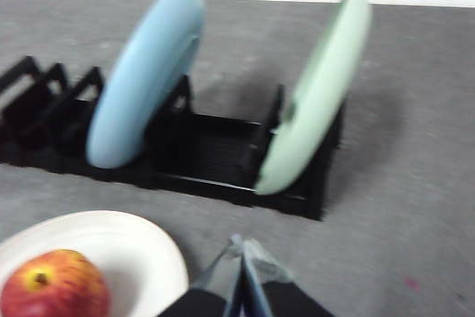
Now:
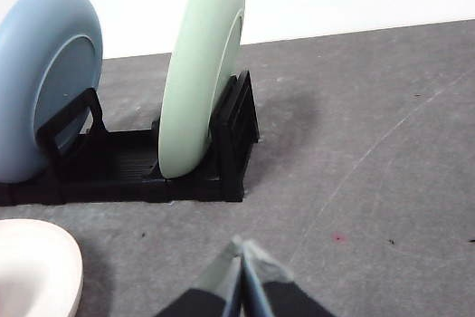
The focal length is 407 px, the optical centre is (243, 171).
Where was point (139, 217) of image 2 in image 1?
[226, 219]
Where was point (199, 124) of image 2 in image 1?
[299, 163]
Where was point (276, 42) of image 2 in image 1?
hidden
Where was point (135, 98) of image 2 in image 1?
[214, 63]
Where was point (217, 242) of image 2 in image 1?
[297, 263]
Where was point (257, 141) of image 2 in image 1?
[338, 147]
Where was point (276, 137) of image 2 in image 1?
[358, 145]
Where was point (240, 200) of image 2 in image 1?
[319, 219]
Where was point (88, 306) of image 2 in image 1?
hidden
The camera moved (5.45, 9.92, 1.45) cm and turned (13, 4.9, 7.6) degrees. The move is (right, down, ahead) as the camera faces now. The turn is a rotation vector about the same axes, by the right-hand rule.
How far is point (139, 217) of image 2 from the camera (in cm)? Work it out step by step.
Same point in image 1: (226, 219)
Lens distortion: small
Without the rotation = (226, 219) rotated by (-13, -4.9, -7.6) degrees = (202, 322)
Disparity in y = 322 - 217 = 105 px
Pixels from centre = 322 - 171 = 151 px
Depth = (focal length · move down - pixels from centre · move ahead) / disparity = (407 · 9.92 - 151 · 1.45) / 105 = (4037.44 - 218.95) / 105 = 3818.49 / 105 = 36.4 cm
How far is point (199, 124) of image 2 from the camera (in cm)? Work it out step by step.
Same point in image 1: (299, 163)
Lens distortion: small
Without the rotation = (299, 163) rotated by (-13, -4.9, -7.6) degrees = (269, 251)
Disparity in y = 251 - 124 = 127 px
Pixels from centre = 251 - 171 = 80 px
Depth = (focal length · move down - pixels from centre · move ahead) / disparity = (407 · 9.92 - 80 · 1.45) / 127 = (4037.44 - 116) / 127 = 3921.44 / 127 = 30.9 cm
